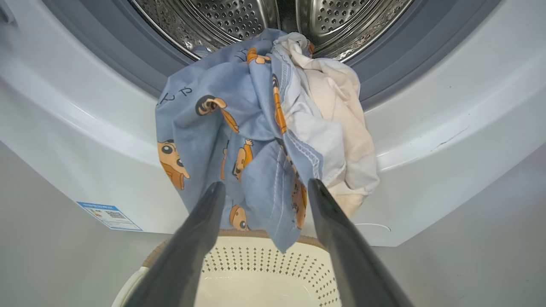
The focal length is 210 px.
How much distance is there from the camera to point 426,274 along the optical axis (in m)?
0.41

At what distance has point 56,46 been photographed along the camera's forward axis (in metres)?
0.17

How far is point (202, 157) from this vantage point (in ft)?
0.55

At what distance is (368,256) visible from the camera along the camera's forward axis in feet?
0.21

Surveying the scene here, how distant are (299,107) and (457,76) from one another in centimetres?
13.4

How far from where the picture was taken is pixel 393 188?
25.6 cm

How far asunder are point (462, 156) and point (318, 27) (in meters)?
0.41

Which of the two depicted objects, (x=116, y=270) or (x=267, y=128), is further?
(x=116, y=270)

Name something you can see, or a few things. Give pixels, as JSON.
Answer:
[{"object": "steel drum", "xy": [239, 17]}]

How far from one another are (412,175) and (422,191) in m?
0.05

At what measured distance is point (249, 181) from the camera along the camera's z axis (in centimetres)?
13.1

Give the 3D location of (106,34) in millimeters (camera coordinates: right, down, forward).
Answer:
(-144, -100, 175)

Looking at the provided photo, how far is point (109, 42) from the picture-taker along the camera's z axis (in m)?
0.18

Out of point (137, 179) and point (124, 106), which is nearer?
point (124, 106)

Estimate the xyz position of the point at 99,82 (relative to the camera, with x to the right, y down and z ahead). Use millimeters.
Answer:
(-161, -62, 190)

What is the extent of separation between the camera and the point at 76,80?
0.19 m

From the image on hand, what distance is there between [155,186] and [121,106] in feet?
0.40
